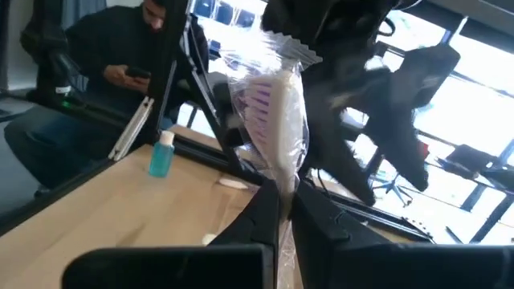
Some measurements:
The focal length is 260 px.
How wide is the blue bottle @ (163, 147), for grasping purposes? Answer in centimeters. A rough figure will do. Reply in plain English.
The blue bottle @ (163, 147) has a width of 4 centimeters.

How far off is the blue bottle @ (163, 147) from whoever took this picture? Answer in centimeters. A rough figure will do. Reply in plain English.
The z-distance from the camera to the blue bottle @ (163, 147) is 47 centimeters.

